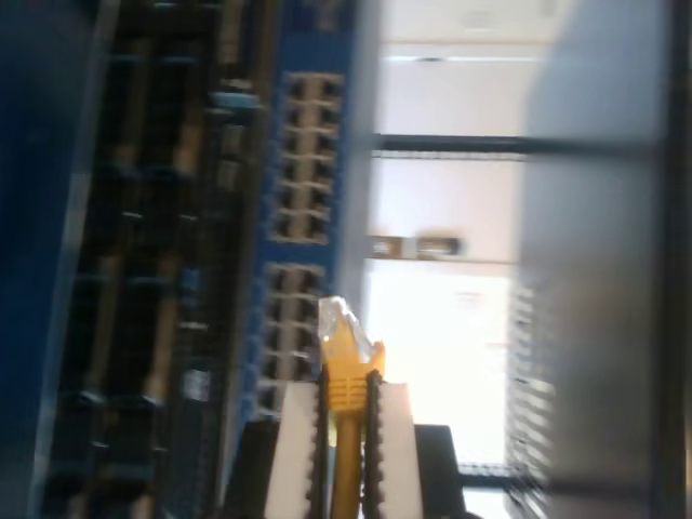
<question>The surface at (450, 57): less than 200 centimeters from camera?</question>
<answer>No</answer>
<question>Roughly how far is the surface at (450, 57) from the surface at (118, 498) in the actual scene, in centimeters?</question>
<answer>Around 284.4 centimeters.</answer>
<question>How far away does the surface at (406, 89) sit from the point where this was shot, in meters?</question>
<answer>The surface at (406, 89) sits about 2.934 meters away.</answer>
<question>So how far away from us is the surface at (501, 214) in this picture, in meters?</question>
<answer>Around 2.983 meters.</answer>
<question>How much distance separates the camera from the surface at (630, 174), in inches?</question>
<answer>The surface at (630, 174) sits about 14.3 inches away.</answer>
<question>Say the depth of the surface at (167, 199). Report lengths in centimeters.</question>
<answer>It's 29.6 centimeters away.</answer>
